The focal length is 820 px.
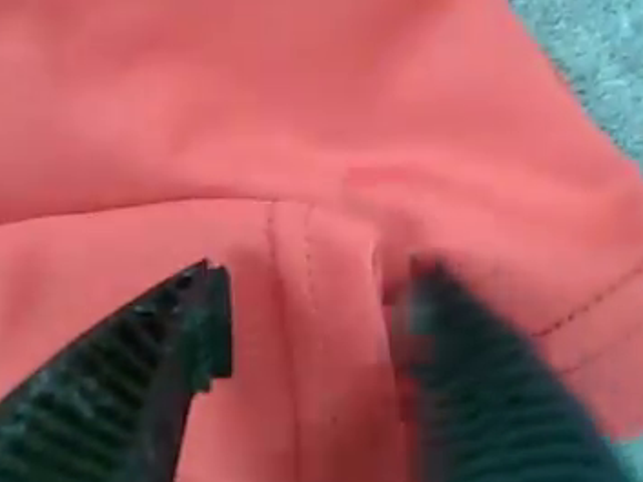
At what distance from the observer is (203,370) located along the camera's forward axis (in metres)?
0.126

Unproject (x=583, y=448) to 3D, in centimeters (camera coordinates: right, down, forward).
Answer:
(2.9, 2.3, 9.7)

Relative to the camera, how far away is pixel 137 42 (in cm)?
14.0

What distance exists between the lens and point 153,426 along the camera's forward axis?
10.0 centimetres

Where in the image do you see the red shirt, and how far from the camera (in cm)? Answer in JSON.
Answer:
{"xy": [71, 24], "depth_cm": 13.8}

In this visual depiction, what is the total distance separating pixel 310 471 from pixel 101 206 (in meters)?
0.070

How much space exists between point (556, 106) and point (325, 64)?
4.3 centimetres

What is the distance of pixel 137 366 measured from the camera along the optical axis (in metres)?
0.106

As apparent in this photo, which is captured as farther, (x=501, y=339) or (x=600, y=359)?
(x=600, y=359)

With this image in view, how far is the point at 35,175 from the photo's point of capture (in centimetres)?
14.7

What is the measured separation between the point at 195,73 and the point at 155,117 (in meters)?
0.011

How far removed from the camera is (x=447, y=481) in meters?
0.091

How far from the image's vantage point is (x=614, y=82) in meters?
0.160

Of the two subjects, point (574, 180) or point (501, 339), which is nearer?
point (501, 339)

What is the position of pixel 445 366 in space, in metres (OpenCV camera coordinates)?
(0.016, 0.016, 0.111)

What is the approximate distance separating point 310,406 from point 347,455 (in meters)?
0.013

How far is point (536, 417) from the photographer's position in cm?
10.1
